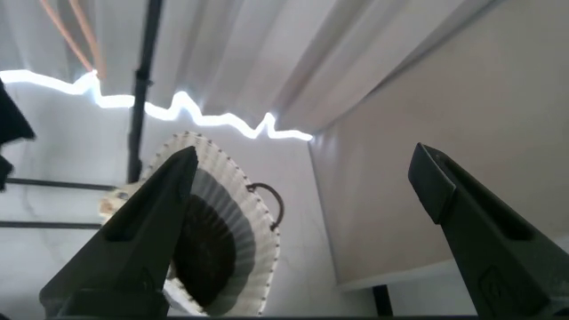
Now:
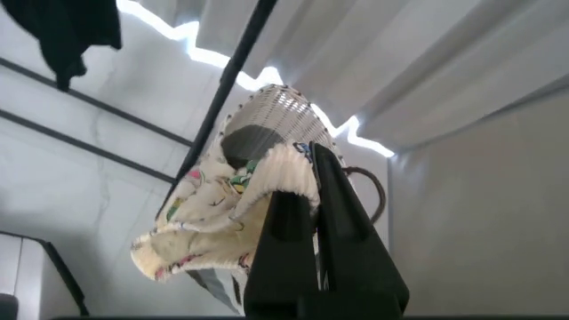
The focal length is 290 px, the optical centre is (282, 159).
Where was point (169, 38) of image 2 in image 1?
[72, 94]
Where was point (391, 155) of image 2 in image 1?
[310, 138]
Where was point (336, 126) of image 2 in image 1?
[254, 128]
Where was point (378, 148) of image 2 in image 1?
[298, 135]
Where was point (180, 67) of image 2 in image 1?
[93, 119]
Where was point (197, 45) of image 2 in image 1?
[103, 94]
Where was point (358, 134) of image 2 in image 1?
[276, 129]
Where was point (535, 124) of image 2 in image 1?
[403, 93]
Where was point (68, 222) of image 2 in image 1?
[33, 296]
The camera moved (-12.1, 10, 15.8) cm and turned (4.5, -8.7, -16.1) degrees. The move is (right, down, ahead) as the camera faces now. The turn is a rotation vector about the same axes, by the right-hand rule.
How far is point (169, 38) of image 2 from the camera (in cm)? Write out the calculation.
Same point in image 1: (72, 94)
Lens distortion: small
Without the rotation = (72, 94) rotated by (-4.5, 8.7, 16.1) degrees = (155, 78)
Disparity in y = 78 − 38 = 40 px
Pixels from centre = 78 − 159 = -81 px
Depth = (focal length × move down − pixels from centre × move ahead) / disparity = (290 × 10 − (-81) × 15.8) / 40 = (2900 − (-1279.8)) / 40 = 4179.8 / 40 = 104.5 cm
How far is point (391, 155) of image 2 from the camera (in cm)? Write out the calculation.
Same point in image 1: (310, 138)
Lens distortion: small
Without the rotation = (310, 138) rotated by (-4.5, 8.7, 16.1) degrees = (357, 175)
Disparity in x = 357 − 391 = -34 px
Pixels from centre = 357 − 282 = 75 px
Depth = (focal length × move right − pixels from centre × move ahead) / disparity = (290 × (-12.1) − 75 × 15.8) / (-34) = (-3509 − 1185) / (-34) = -4694 / (-34) = 138.1 cm
